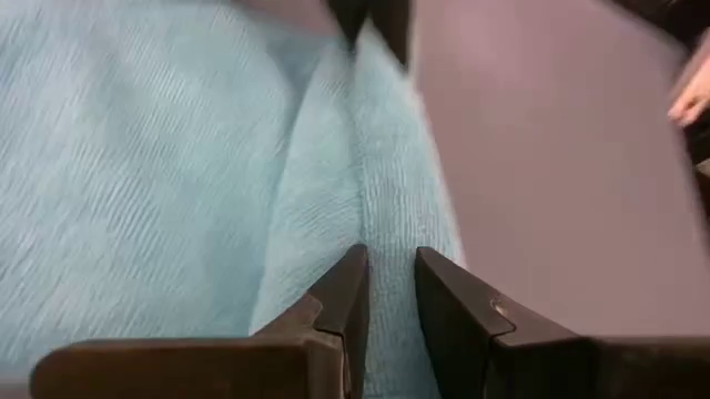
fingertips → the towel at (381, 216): 2.6 cm
